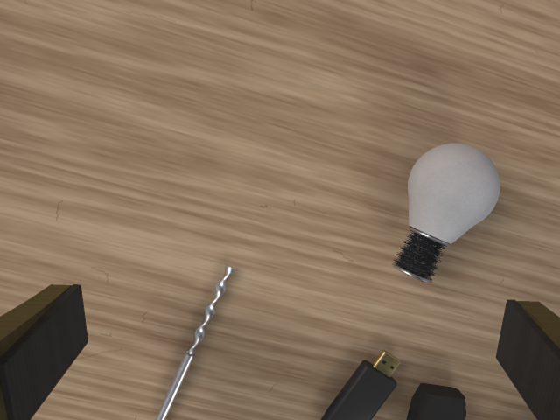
> Let me know the depth of the bulb at pixel (444, 204). Give it in cm. Digits only.
13.3
> The plug at pixel (365, 389) — depth? Give it in cm. Digits only.
16.0
> Which of the spot at pixel (500, 386) and the spot at pixel (435, 178) is at the front, depth-wise?
spot at pixel (435, 178)
